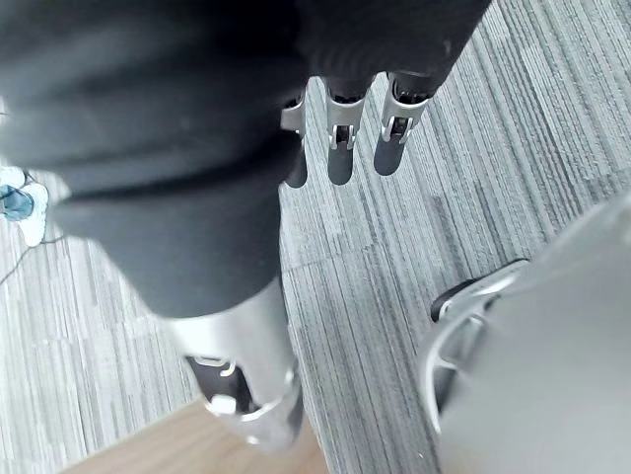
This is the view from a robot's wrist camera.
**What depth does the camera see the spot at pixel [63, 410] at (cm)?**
I'd estimate 108.8 cm.

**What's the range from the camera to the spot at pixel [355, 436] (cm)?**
The camera is 61.5 cm from the spot at pixel [355, 436].

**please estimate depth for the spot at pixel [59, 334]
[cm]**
I'd say 109.9 cm.

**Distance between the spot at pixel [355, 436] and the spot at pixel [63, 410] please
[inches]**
I'd say 44.1 in.

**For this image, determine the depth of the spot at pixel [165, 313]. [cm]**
I'd estimate 7.7 cm.

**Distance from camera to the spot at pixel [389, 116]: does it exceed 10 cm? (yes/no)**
Yes.

